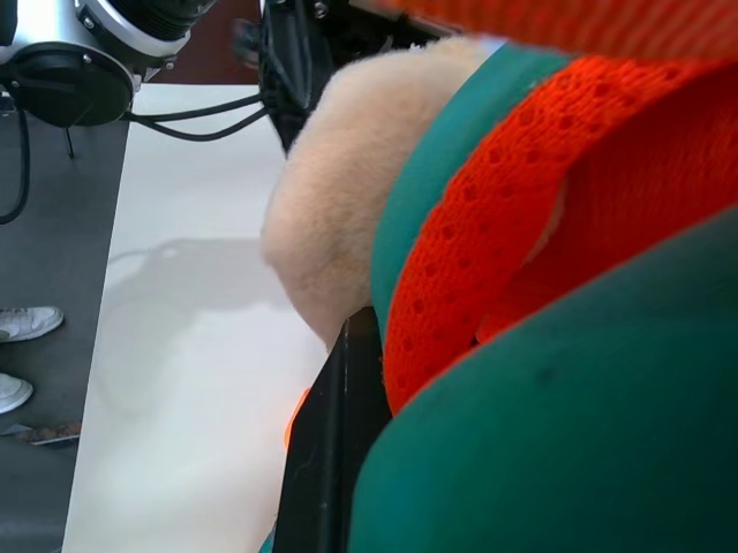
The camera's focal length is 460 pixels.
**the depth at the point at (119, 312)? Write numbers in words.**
Thirteen inches.

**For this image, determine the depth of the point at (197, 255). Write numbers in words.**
Fifteen inches.

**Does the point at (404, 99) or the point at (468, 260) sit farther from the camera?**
The point at (404, 99).

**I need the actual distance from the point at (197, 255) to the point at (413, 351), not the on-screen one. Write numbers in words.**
Fourteen inches.

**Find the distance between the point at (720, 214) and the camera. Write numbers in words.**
Two inches.

